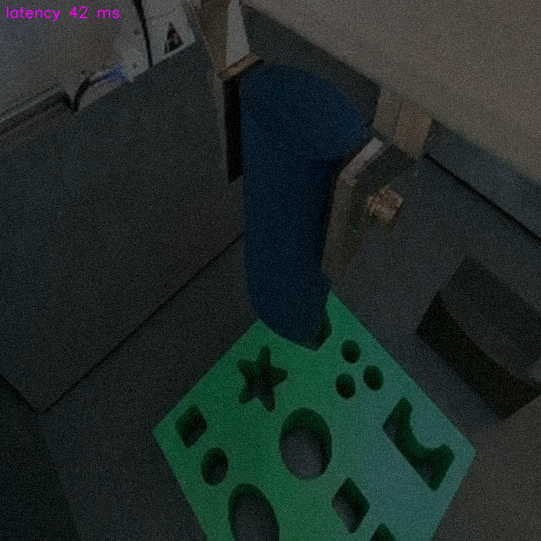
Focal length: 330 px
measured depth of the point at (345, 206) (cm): 12.1
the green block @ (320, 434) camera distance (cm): 36.4
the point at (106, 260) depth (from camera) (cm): 41.3
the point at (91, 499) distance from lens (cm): 35.3
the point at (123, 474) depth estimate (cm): 36.4
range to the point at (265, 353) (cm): 38.6
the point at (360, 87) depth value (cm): 65.0
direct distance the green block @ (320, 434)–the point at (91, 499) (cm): 25.2
